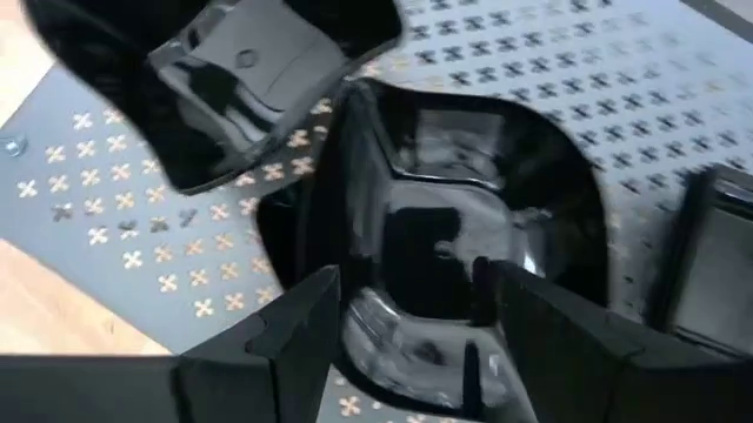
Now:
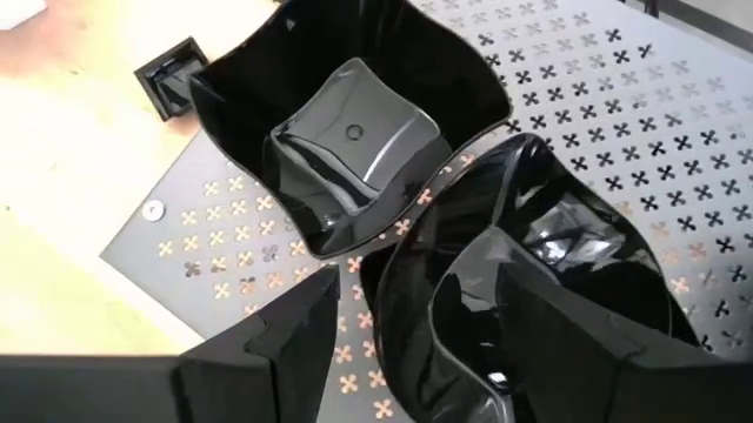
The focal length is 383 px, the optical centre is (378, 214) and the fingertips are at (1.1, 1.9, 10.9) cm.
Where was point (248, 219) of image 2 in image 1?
[128, 156]
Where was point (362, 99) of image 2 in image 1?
[258, 19]
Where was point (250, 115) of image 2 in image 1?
[121, 36]
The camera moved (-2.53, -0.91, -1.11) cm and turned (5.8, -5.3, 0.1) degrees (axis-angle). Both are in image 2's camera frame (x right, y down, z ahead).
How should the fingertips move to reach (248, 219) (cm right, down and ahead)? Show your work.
In image 1: (128, 156)
Lens distortion: small
Corrected for the turn = (128, 156) rotated by (-5.8, 5.3, -0.1) degrees = (178, 198)
Disparity in x = 178 - 248 = -70 px
Pixels from centre = 178 - 378 = -200 px
Depth = (focal length * move right - pixels from centre * move ahead) / disparity = (383 * (-2.53) - (-200) * (-1.11)) / (-70) = (-968.99 - 222) / (-70) = -1190.99 / (-70) = 17.0 cm
Right of the camera = (x - centre x) * depth / focal length = (248 - 378) * 17.0 / 383 = -5.8 cm
Down from the camera = (y - centre y) * depth / focal length = (219 - 214) * 17.0 / 383 = 0.2 cm
From the fingertips = (right, down, depth) - fingertips = (-5.8, 0.2, 17.0) - (1.1, 1.9, 10.9) = (-6.9, -1.7, 6.1) cm
Between the fingers? no
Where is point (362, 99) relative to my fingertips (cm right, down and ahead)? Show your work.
In image 1: (258, 19)
Lens distortion: small
Corrected for the turn = (258, 19) rotated by (-5.8, 5.3, -0.1) degrees = (300, 70)
Disparity in x = 300 - 362 = -62 px
Pixels from centre = 300 - 378 = -78 px
Depth = (focal length * move right - pixels from centre * move ahead) / disparity = (383 * (-2.53) - (-78) * (-1.11)) / (-62) = (-968.99 - 86.58) / (-62) = -1055.57 / (-62) = 17.0 cm
Right of the camera = (x - centre x) * depth / focal length = (362 - 378) * 17.0 / 383 = -0.7 cm
Down from the camera = (y - centre y) * depth / focal length = (99 - 214) * 17.0 / 383 = -5.1 cm
From the fingertips = (right, down, depth) - fingertips = (-0.7, -5.1, 17.0) - (1.1, 1.9, 10.9) = (-1.8, -7.0, 6.1) cm
Between the fingers? no
